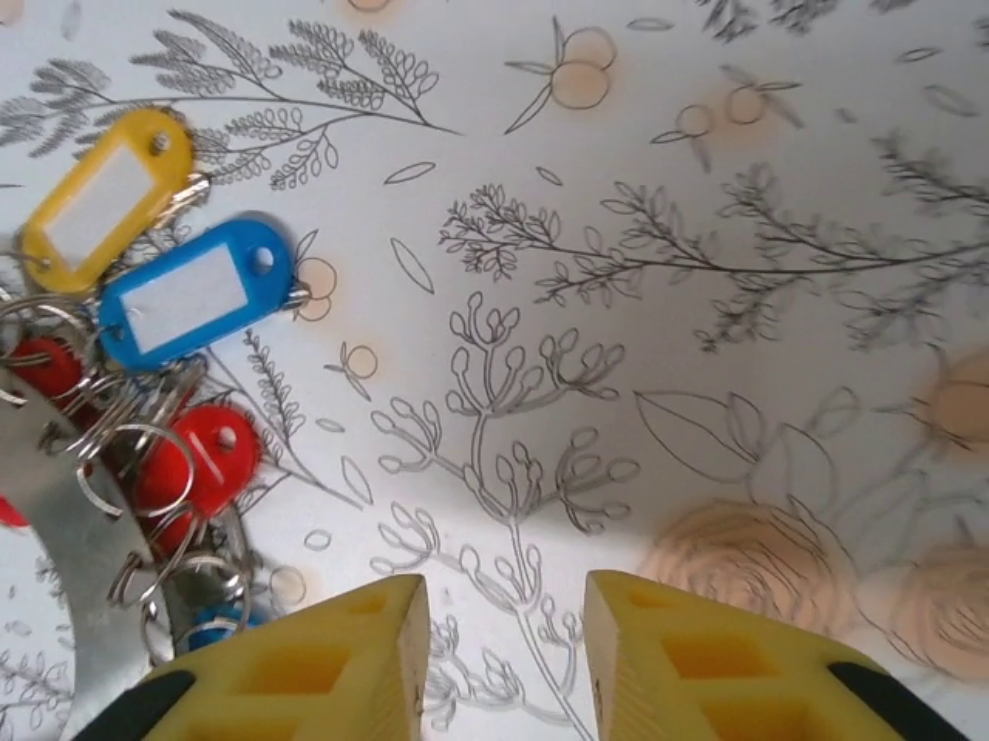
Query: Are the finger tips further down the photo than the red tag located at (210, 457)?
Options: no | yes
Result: yes
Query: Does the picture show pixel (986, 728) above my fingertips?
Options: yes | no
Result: no
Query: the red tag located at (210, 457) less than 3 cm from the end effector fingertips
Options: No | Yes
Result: No
